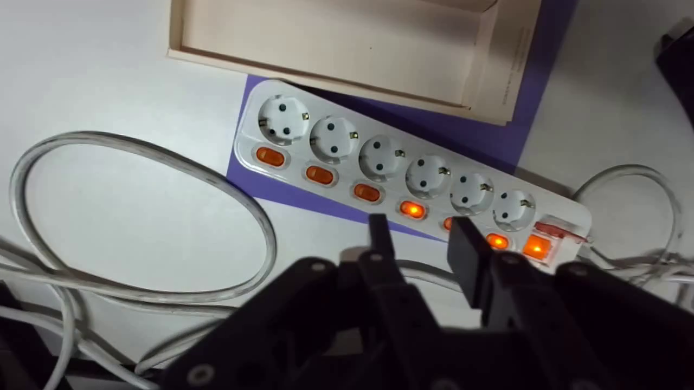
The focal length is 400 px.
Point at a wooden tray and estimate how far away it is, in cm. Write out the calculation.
Position in the image: (501, 65)
Edge pixels: (200, 62), (526, 62)
Span in the image = 526 - 200 = 326 px
True span ≈ 26.6 cm
Distance from the camera = focal length * true span / span in the image = 400 * 26.6 / 326 = 32.6 cm
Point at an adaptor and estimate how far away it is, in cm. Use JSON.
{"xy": [398, 181], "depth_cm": 33.1}
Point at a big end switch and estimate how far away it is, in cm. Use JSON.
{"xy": [537, 247], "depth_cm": 36.0}
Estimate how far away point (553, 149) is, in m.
0.381
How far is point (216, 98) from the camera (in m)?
0.336
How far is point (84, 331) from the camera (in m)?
0.375
